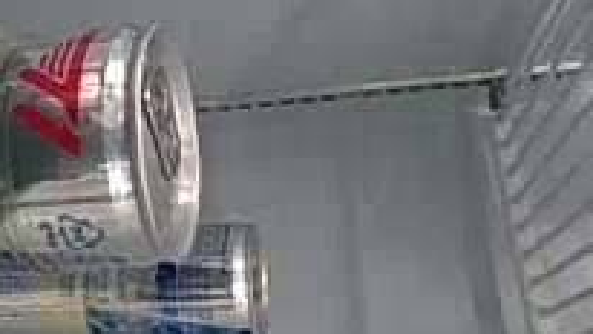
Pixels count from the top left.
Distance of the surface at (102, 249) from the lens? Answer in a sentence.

The camera sees the surface at (102, 249) at a depth of 4.6 in.

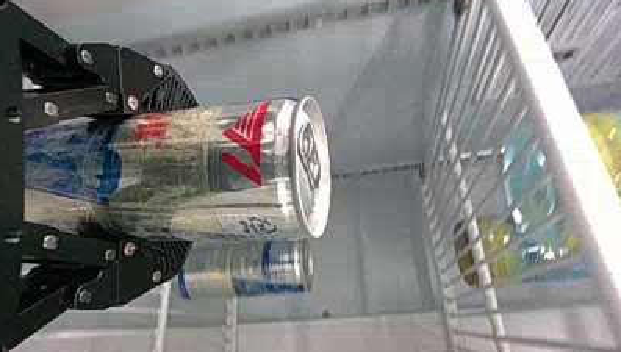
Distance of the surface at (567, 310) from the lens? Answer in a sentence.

The camera sees the surface at (567, 310) at a depth of 15.3 in.

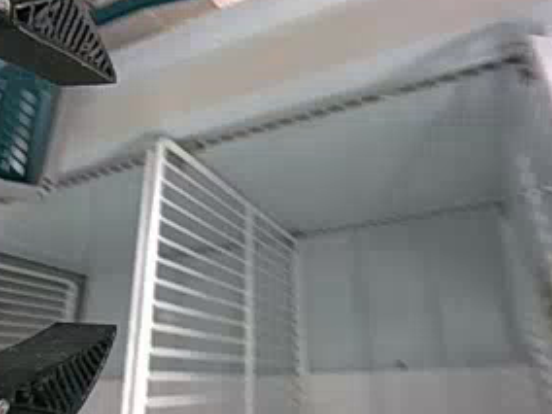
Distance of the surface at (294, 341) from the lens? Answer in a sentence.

The camera sees the surface at (294, 341) at a depth of 23.2 in.

